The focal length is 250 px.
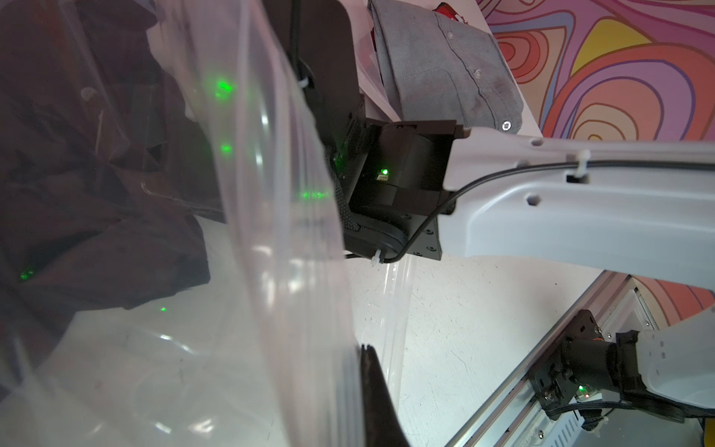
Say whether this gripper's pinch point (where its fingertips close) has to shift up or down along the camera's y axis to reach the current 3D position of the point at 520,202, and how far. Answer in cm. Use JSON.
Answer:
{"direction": "up", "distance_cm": 5.8}

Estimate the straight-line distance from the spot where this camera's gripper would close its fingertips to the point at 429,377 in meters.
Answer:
0.278

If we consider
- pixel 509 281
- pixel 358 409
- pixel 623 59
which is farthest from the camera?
pixel 623 59

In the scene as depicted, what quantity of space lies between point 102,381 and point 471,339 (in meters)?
0.400

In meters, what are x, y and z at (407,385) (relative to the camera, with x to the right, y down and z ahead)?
(0.061, 0.189, 0.306)

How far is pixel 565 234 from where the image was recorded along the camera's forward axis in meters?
0.113

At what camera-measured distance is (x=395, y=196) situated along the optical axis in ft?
0.485

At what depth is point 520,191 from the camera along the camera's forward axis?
0.378ft

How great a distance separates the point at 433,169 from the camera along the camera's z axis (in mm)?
153

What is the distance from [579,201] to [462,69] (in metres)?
0.324

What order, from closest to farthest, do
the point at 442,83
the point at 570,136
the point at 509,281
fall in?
the point at 442,83 < the point at 509,281 < the point at 570,136

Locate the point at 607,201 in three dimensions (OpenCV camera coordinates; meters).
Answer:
(0.102, -0.007, 0.102)

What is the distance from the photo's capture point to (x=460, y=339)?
350 millimetres

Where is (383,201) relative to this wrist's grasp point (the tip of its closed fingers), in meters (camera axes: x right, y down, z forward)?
(0.016, -0.061, 0.055)

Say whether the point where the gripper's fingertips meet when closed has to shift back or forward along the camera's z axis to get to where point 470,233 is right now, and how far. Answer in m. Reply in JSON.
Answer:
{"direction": "forward", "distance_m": 0.037}

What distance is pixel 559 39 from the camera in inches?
21.31

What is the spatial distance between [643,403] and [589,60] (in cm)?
57.3

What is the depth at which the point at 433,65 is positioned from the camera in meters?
0.350

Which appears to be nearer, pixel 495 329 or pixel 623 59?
pixel 495 329

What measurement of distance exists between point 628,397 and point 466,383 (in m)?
0.204

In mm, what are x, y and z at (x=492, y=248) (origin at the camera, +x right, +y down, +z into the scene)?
(74, 14, 136)

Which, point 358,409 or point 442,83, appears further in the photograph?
point 442,83

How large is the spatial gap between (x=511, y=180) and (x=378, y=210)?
7.0 centimetres

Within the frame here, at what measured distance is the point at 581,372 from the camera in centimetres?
37.5

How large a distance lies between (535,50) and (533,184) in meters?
0.680

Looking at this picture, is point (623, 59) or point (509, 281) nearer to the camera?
point (509, 281)

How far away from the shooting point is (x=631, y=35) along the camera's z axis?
1.495ft
